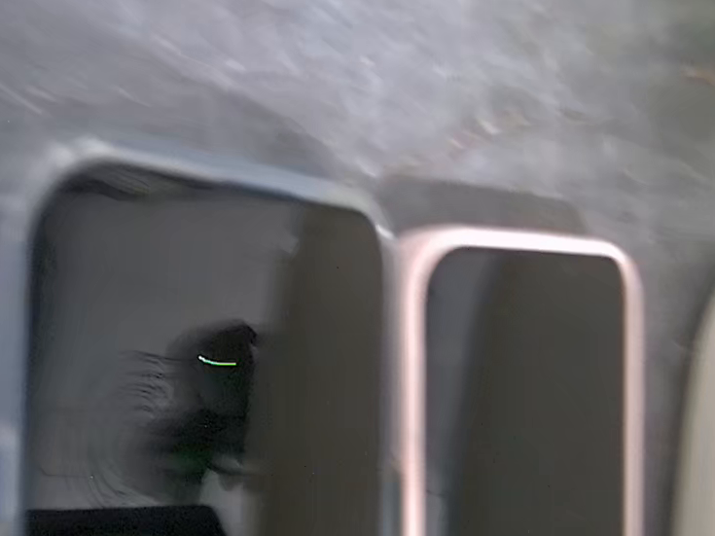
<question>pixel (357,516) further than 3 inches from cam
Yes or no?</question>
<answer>yes</answer>
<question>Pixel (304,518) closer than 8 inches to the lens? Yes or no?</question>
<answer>yes</answer>
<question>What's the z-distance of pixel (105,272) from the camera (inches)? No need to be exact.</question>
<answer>approx. 4 inches</answer>
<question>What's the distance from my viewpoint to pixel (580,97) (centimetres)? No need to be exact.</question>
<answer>approx. 17 centimetres</answer>
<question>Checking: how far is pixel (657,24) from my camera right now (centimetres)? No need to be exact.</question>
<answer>approx. 20 centimetres</answer>
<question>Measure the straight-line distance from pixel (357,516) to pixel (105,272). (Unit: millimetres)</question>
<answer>approx. 62 millimetres</answer>
